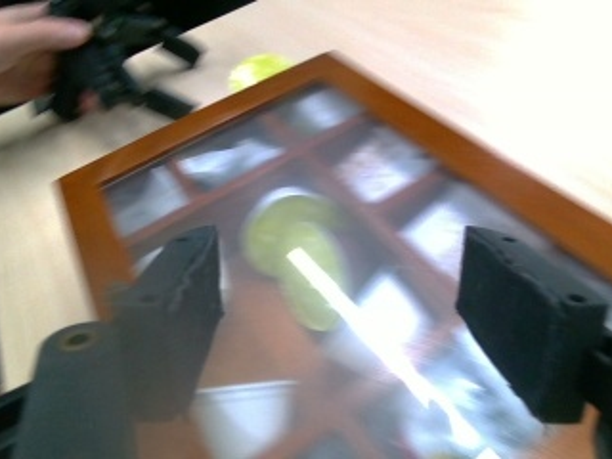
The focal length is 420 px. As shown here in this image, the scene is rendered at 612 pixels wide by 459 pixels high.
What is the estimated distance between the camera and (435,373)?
15.9 centimetres

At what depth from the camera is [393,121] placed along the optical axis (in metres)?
0.243

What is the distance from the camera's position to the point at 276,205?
0.222 m

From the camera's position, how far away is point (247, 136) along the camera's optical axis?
25.6 cm

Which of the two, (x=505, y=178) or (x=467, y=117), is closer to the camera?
(x=505, y=178)

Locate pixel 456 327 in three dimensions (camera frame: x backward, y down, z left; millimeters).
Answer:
(-169, 40, -61)

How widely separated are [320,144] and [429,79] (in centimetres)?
15.8

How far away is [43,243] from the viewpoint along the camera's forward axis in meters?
0.300

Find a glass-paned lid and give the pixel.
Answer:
[490,180]

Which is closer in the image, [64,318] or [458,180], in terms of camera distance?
[458,180]

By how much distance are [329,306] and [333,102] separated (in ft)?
0.461

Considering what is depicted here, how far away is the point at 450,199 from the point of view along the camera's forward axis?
0.206m

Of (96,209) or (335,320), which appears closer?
(335,320)

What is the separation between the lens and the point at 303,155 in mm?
241

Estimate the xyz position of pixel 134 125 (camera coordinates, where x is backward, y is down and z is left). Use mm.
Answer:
(-375, -95, 156)

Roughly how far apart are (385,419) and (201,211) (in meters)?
0.137

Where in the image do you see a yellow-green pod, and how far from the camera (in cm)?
(297, 245), 20.6 cm

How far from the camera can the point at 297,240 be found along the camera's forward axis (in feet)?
0.683

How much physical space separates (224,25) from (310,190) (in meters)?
0.338
